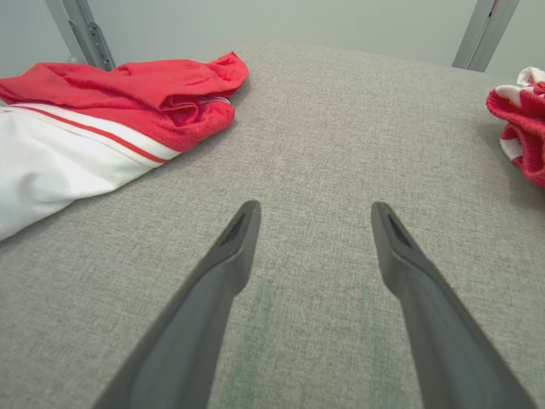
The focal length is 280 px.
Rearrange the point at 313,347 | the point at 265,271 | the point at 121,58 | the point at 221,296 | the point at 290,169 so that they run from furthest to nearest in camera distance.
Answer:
the point at 121,58 > the point at 290,169 > the point at 265,271 > the point at 313,347 > the point at 221,296

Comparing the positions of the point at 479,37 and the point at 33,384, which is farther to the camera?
the point at 479,37

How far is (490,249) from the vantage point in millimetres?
136

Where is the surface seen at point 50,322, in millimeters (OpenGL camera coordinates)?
(-102, -54, -139)

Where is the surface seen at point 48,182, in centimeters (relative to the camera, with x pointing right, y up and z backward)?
(-12.4, 1.3, -16.6)

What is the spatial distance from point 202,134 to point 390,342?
164 millimetres

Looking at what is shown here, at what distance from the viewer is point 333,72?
281mm

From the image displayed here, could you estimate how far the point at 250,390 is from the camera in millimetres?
115

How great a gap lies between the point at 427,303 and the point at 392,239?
0.074 ft

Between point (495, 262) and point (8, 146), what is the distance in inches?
10.62

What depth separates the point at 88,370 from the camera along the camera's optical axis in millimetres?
125

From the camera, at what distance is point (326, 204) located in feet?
0.539

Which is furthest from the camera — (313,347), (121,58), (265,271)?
(121,58)

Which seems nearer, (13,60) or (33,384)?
(33,384)

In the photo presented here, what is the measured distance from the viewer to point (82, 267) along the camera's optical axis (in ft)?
0.507

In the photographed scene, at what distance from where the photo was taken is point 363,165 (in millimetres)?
183

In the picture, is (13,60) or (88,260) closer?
(88,260)

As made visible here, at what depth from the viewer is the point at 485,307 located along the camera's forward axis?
120 millimetres

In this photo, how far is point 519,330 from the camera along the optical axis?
11.3 cm

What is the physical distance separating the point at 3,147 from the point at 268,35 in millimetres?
647

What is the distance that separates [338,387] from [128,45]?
39.87 inches

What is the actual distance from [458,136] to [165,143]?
21.3cm

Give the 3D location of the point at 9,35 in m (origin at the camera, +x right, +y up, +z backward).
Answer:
(-0.454, 0.291, -0.495)
